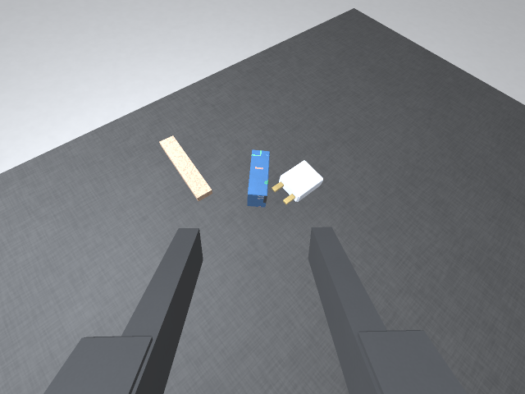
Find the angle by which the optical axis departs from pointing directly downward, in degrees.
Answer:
28°
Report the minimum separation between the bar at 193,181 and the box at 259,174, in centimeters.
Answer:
4.5 cm
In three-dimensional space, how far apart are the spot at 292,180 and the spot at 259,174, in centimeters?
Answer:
4.4 cm
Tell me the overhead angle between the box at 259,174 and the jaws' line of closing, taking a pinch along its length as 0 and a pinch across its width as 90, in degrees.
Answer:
86°
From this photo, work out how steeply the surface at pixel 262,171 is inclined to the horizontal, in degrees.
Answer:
0°
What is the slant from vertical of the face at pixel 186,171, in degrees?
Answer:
89°
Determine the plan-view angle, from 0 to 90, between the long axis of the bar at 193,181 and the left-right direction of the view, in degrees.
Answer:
54°
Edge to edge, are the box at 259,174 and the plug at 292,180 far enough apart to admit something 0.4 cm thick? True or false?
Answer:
True
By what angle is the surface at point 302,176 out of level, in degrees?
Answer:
0°
